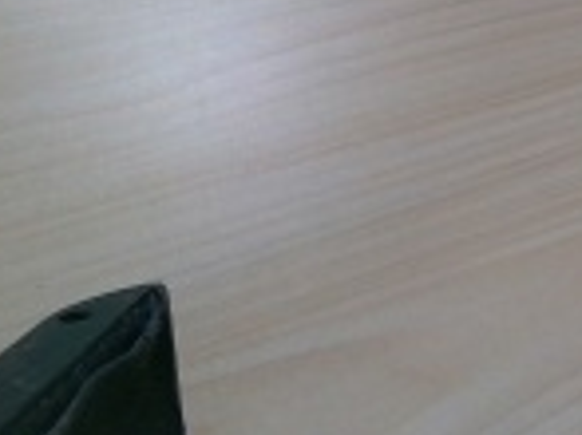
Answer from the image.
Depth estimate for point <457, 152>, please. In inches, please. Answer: 9.7 inches.
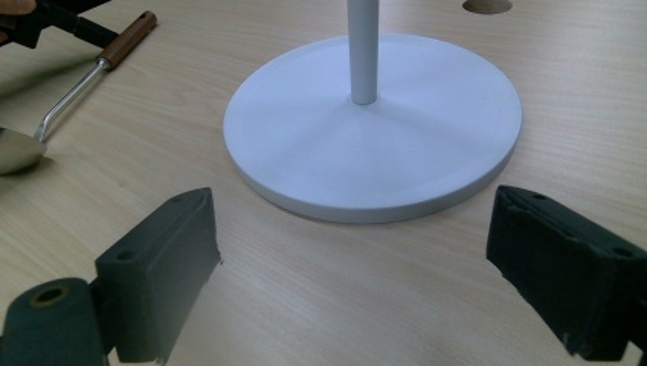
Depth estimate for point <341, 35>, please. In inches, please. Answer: 13.4 inches.
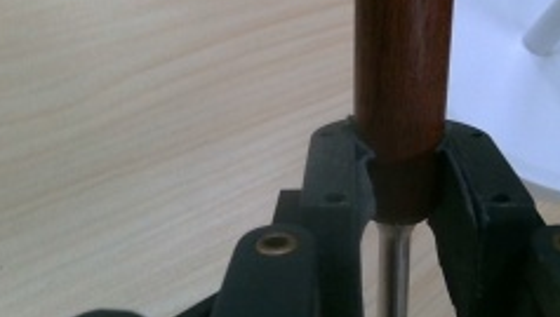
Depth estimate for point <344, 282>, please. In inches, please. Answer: 3.0 inches.
